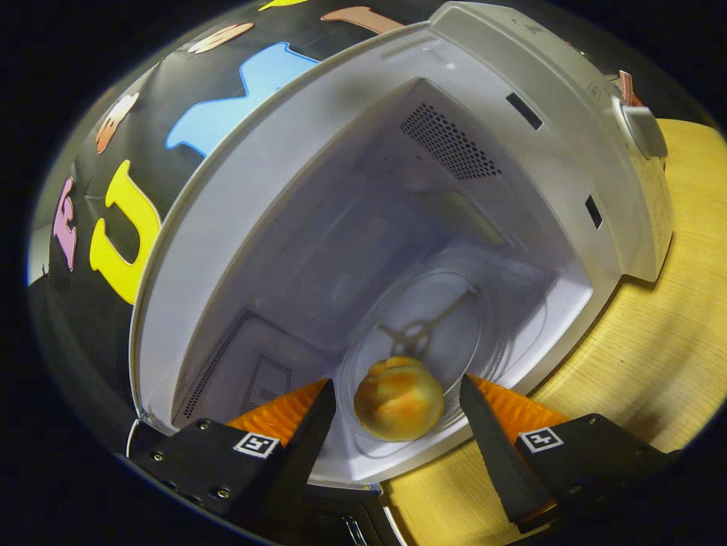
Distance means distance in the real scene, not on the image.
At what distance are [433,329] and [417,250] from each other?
5.10 inches

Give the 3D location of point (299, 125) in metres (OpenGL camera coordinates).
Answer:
(-0.024, 0.057, -0.070)

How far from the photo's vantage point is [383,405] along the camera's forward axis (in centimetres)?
13.4

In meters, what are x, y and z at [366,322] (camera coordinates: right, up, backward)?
(0.003, -0.073, -0.317)

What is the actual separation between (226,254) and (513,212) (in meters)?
0.15

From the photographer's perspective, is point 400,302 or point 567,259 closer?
point 567,259

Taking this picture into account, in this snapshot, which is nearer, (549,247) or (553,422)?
(553,422)

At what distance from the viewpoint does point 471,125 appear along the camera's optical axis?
81 mm

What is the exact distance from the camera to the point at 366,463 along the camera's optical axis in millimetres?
155

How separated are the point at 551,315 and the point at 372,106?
16.8 centimetres

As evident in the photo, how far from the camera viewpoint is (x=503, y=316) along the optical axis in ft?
0.54

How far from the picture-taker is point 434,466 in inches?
5.76

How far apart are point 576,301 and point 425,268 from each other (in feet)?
0.61

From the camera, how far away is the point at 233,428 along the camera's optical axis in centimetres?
7.1

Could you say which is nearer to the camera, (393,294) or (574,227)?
(574,227)

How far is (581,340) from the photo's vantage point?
5.03 inches

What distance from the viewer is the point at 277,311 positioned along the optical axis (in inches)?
11.82

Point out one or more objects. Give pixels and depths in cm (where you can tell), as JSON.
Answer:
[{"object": "vent grille", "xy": [448, 142], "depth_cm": 10.7}, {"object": "round yellow-orange bun-like food", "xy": [397, 400], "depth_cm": 13.3}, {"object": "white microwave", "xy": [329, 149]}, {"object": "light wooden table", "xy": [667, 342]}, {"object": "white knob", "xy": [641, 130]}, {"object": "glass turntable", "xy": [437, 327]}]
